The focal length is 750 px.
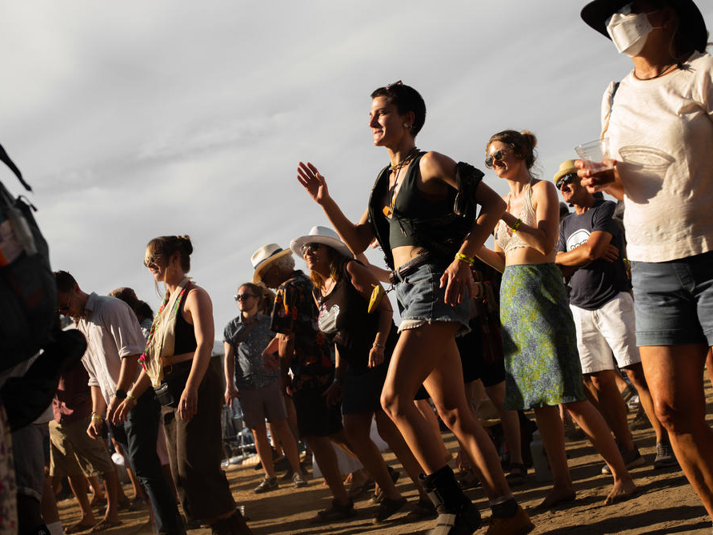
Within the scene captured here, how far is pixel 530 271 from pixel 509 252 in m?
0.24

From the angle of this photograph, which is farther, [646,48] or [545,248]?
[545,248]

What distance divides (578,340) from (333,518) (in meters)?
2.49

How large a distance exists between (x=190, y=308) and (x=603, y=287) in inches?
126

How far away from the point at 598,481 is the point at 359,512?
2.03 metres

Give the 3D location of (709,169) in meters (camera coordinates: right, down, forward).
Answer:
(1.37, -0.38, 2.90)

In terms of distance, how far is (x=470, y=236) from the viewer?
3.69 meters

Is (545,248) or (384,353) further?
(384,353)

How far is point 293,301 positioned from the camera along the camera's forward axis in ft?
22.2

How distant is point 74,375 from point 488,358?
14.7ft

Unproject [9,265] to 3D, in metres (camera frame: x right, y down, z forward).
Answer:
(-0.90, -0.01, 1.97)

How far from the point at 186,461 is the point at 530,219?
286 centimetres

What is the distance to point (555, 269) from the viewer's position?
15.8 ft

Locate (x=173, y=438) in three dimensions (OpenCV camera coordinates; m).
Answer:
(-1.32, 1.23, 5.42)

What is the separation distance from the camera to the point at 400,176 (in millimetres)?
4020

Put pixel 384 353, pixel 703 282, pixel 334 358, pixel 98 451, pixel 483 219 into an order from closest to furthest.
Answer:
1. pixel 703 282
2. pixel 483 219
3. pixel 384 353
4. pixel 334 358
5. pixel 98 451

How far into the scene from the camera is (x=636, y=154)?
3.07m

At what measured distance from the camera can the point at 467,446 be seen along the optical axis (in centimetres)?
398

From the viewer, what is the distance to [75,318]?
19.7 feet

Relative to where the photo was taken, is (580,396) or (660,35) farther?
(580,396)

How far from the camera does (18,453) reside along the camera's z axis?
3.51 metres

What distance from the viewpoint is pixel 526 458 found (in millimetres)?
6672

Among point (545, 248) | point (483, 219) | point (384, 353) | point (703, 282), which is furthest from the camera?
point (384, 353)
